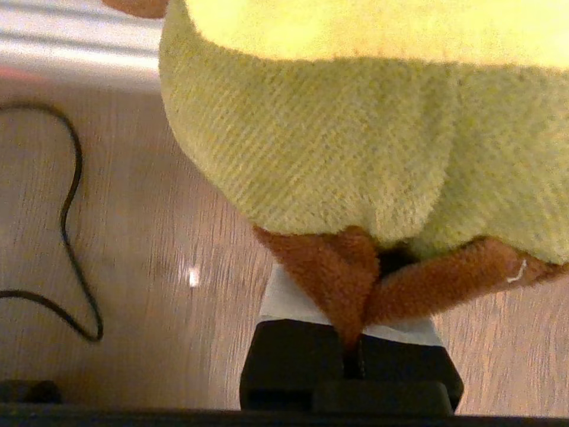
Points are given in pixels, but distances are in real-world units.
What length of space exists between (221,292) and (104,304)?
6.89 inches

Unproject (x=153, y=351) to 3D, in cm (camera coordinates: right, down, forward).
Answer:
(-19.8, 20.9, 57.7)

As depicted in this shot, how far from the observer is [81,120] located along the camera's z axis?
1.901 ft

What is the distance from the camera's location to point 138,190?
581mm

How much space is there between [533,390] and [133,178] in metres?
0.714

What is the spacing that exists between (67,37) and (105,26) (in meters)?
0.052

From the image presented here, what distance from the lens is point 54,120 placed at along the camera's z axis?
1.897 ft

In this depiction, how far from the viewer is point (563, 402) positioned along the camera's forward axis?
59.7 centimetres

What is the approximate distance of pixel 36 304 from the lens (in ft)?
1.880

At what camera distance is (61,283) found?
0.575 m

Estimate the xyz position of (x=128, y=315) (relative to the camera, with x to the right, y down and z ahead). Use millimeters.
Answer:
(-234, 153, 577)

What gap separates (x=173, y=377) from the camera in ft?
1.893

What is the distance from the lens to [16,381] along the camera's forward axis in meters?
0.534

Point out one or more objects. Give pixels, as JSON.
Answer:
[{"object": "green avocado plush", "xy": [388, 136]}]

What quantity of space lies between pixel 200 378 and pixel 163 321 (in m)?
0.103
